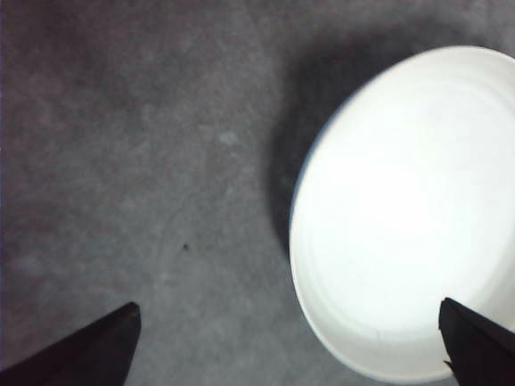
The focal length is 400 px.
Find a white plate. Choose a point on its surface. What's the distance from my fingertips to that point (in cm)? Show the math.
Where the fingertips would meet: pixel (294, 311), depth ~ 12.3 cm
White plate: pixel (428, 215), depth ~ 26.8 cm
Forward = object depth - fingertip depth = 26.8 - 12.3 = 14.5 cm
Right of the fingertips ~ 8.9 cm
Down from the fingertips ~ -2.9 cm
Distance = sqrt(forward**2 + right**2 + down**2) = sqrt(14.5**2 + 8.9**2 + (-2.9)**2) = 17.3 cm
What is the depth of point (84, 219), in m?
0.223
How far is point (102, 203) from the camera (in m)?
0.223
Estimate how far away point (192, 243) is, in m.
0.241
